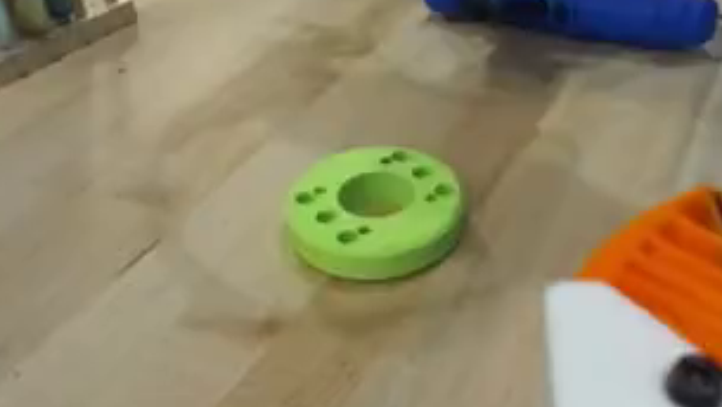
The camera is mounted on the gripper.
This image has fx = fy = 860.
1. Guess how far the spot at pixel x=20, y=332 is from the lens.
41.4 centimetres
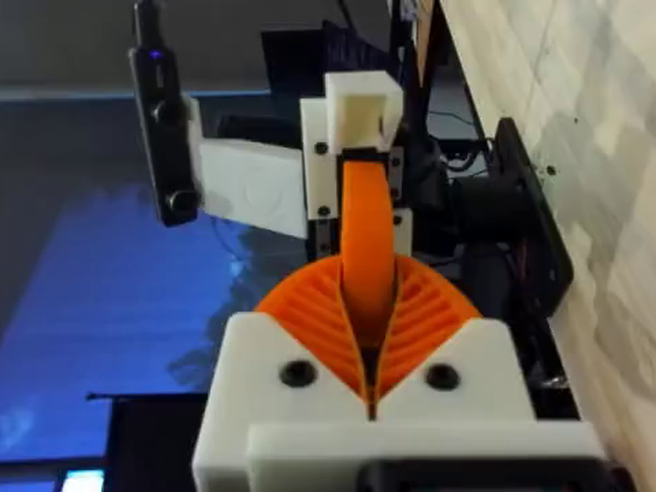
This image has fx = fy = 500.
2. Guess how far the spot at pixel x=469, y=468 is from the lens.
10.3 centimetres
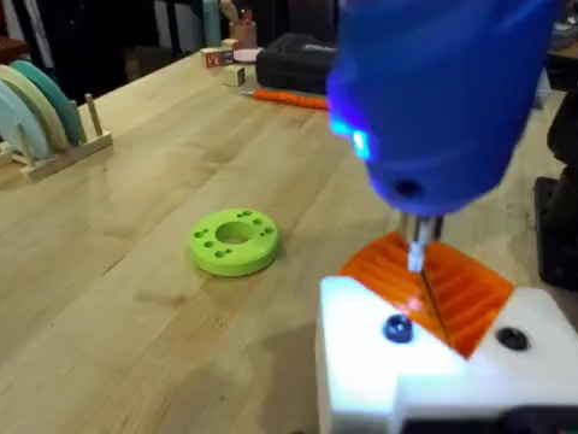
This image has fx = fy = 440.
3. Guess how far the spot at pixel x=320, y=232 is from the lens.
47.1 centimetres
